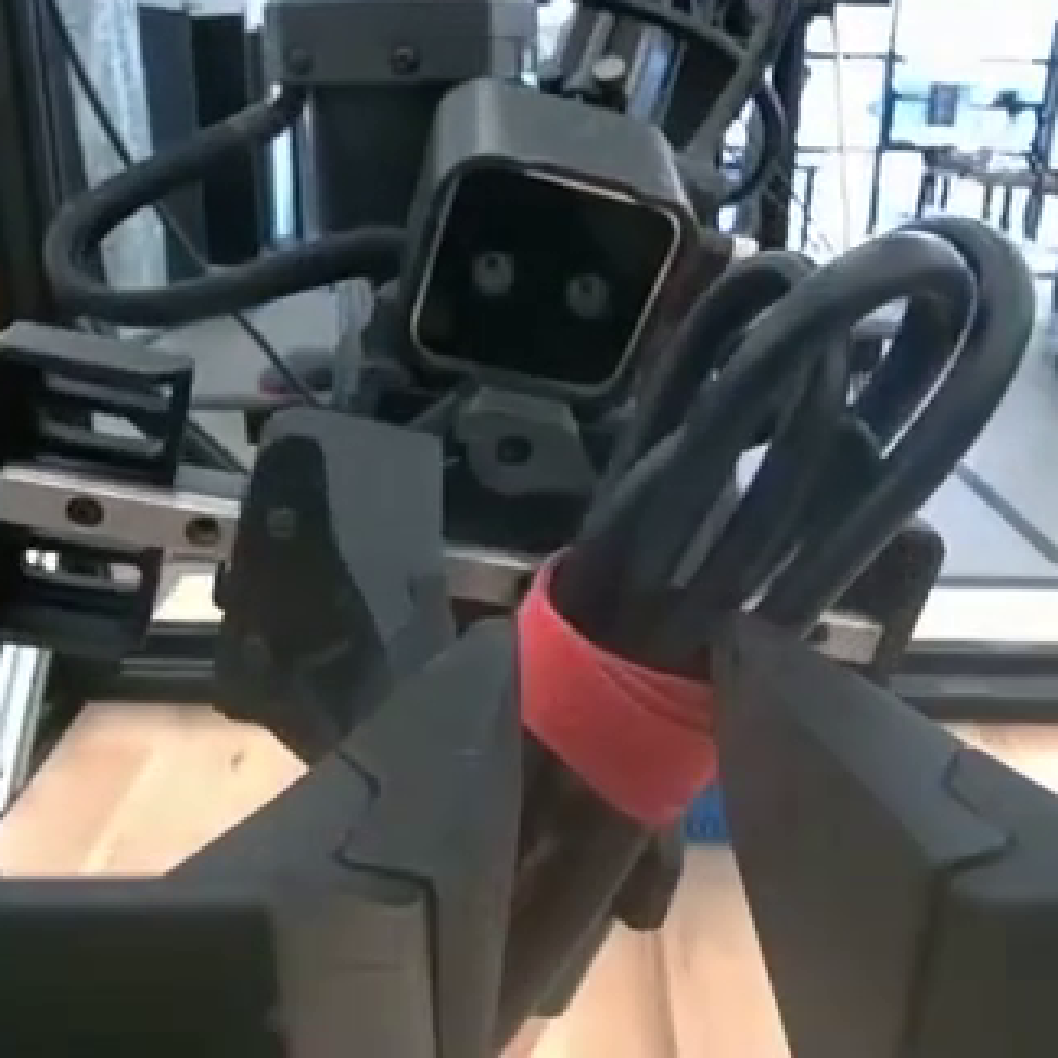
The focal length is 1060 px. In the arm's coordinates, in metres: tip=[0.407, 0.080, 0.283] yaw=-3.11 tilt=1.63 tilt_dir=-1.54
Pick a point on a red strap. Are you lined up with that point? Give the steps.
Red strap: pixel (629, 724)
Spot straight below the gripper: (627, 727)
Error right in the picture: about 0.000 m
Error up in the picture: about -0.001 m
Picture right, in the arm's axes = (cos(yaw), sin(yaw)) = (cos(-3.11), sin(-3.11)) = (-1.000, -0.032)
Picture up, in the arm's axes = (-sin(yaw), cos(yaw)) = (0.032, -1.000)
Move = error right * picture right + error up * picture up = 0.000 * (-1.000, -0.032) + (-0.001) * (0.032, -1.000) = (0.000, 0.001) m
Goal = tip + move = (0.407, 0.080) + (0.000, 0.001) = (0.407, 0.081) m
Length of the move = sqrt(0.000^2 + 0.001^2) = 0.001 m
Lined up (within 0.02 m)? 0.001 < 0.02, so yes
